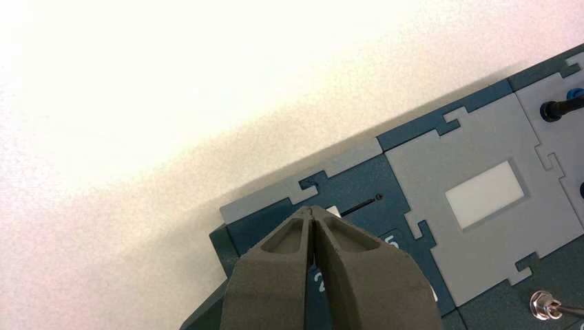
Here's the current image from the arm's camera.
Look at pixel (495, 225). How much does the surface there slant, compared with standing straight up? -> 89°.
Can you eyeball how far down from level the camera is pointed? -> 80°.
